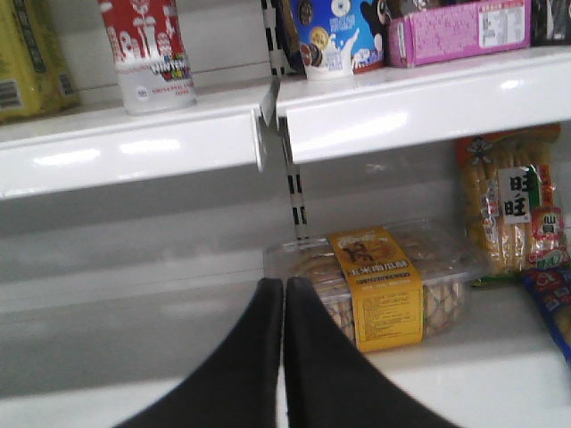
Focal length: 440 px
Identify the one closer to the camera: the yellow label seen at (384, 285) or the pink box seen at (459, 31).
pink box

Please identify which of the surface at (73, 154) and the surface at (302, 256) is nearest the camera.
surface at (73, 154)

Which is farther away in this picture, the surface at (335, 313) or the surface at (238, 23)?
surface at (238, 23)

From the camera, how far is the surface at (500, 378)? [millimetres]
428

